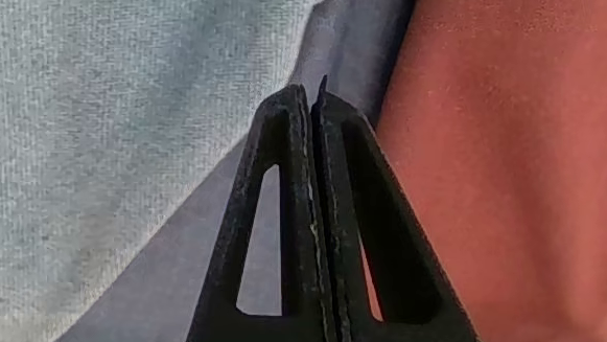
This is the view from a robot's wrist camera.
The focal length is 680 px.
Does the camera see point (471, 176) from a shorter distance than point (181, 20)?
No.
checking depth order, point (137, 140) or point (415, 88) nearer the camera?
Point (137, 140).
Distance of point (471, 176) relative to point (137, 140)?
10.4 cm.
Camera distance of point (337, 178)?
10.2 cm.
